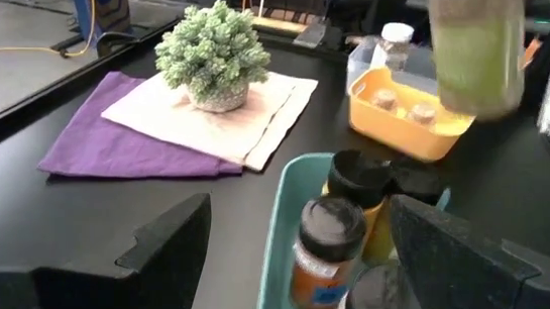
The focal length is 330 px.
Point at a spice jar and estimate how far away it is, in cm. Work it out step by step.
Pixel: (327, 244)
Opposite edges: (293, 250), (352, 264)
Apparent span = √((352 - 293)² + (264 - 250)²) = 61 px
True span ≈ 4.1 cm
Distance = focal length × true span / apparent span = 330 × 4.1 / 61 = 22.2 cm
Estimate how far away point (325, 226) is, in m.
0.212
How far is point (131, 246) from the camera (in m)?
0.068
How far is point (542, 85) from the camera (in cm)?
56.2
